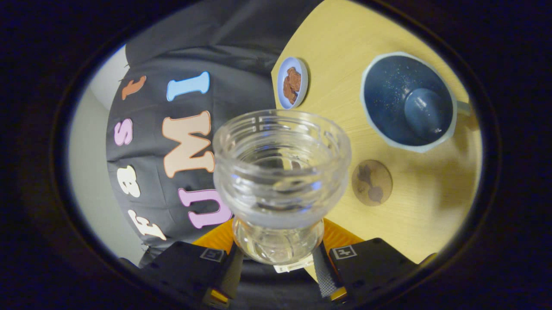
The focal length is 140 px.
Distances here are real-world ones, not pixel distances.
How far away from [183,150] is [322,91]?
698 mm

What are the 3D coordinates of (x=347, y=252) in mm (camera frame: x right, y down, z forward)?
(42, 64, 61)

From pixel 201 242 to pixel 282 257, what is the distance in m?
0.06

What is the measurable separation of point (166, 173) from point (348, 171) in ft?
2.72

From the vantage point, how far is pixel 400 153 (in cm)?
13.2

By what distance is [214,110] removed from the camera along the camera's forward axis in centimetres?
63.3

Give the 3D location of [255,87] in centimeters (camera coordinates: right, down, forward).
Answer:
(-12.7, -44.7, 65.4)

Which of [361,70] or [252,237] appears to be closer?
[252,237]

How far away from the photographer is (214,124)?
2.108 feet

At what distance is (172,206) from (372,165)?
0.93 metres

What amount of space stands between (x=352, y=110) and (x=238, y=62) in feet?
2.55

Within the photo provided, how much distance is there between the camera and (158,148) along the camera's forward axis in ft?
1.85

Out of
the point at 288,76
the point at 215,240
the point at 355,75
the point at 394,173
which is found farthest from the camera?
the point at 288,76

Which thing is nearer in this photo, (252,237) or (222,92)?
(252,237)

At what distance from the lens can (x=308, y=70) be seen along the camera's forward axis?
0.29m

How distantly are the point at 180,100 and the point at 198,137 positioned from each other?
0.935 feet

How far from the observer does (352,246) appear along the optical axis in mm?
66

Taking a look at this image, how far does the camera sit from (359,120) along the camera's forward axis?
19.7 cm

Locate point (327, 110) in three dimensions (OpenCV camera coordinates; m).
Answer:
(0.100, -0.123, 0.270)

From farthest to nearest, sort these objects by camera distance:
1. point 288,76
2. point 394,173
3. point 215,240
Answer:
point 288,76
point 394,173
point 215,240

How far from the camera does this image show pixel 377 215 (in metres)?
0.17

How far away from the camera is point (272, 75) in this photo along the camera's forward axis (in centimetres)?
53.7

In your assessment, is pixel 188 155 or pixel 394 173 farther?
pixel 188 155
